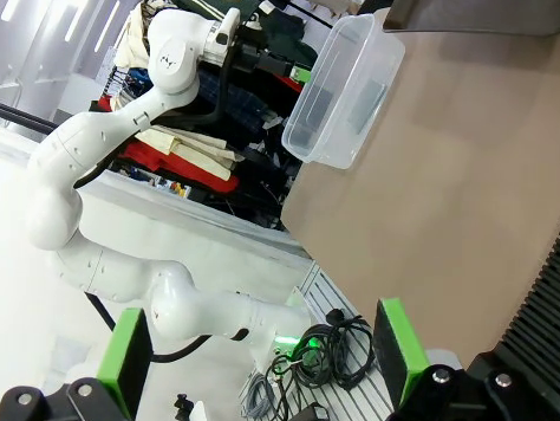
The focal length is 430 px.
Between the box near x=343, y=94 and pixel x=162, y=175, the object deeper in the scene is pixel x=162, y=175.
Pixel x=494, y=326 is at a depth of 44.6 cm.
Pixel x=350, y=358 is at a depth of 86.8 cm.
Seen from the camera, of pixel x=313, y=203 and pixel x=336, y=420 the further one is pixel x=313, y=203.
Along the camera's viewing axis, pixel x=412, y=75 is 77.0 cm out.
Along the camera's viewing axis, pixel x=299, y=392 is 92.3 cm out.
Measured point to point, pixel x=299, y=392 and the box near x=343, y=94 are 65.5 cm apart.
